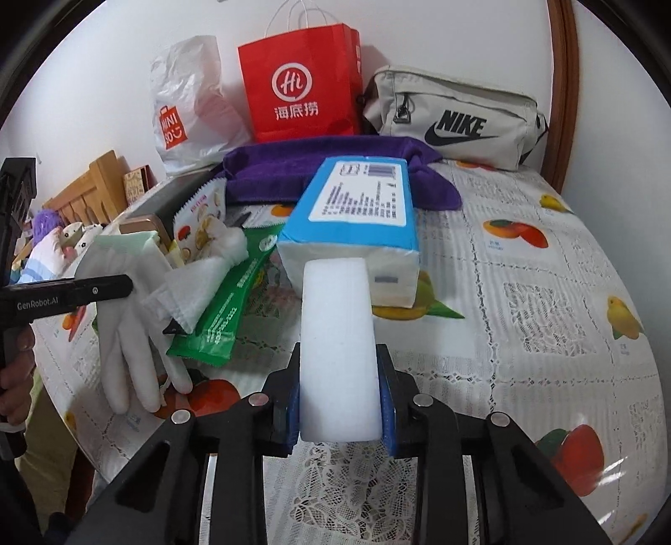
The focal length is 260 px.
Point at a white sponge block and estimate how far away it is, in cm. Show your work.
Location: (339, 360)
Opposite edges: (300, 351), (375, 349)
Size in pixels = sqrt((375 - 300)^2 + (351 - 349)^2) = 75 px
Real size: about 2.9 cm
Distance = focal length * real size / size in pixels = 260 * 2.9 / 75 = 10.1 cm
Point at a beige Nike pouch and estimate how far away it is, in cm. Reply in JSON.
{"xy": [490, 125], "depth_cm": 34.4}
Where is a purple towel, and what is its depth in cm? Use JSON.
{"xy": [266, 178], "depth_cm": 28.6}
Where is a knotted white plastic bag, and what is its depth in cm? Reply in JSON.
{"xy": [196, 123], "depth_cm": 39.6}
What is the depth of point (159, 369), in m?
0.148
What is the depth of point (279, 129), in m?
0.463
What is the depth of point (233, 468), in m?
0.046
